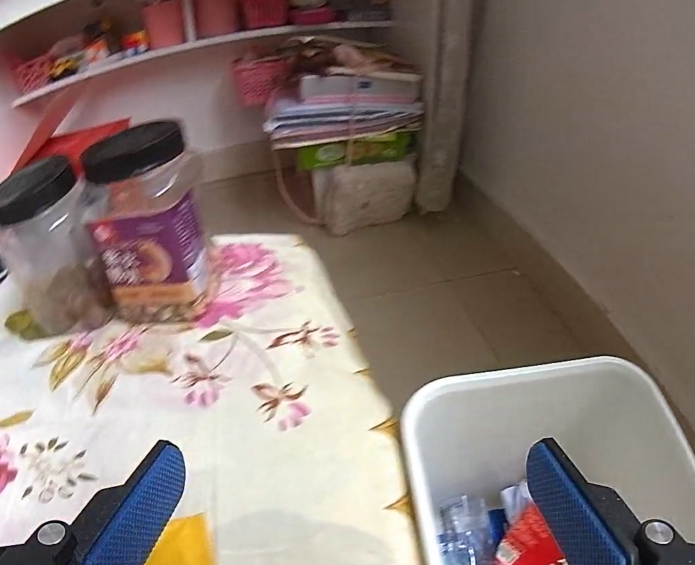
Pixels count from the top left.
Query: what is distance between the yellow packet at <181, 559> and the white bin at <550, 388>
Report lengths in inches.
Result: 12.0 in.
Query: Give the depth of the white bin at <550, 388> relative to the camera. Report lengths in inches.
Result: 12.4 in.
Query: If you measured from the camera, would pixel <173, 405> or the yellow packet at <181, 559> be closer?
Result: The yellow packet at <181, 559>.
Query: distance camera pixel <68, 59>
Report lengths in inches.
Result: 29.8 in.
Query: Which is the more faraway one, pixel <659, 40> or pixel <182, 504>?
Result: Pixel <659, 40>.
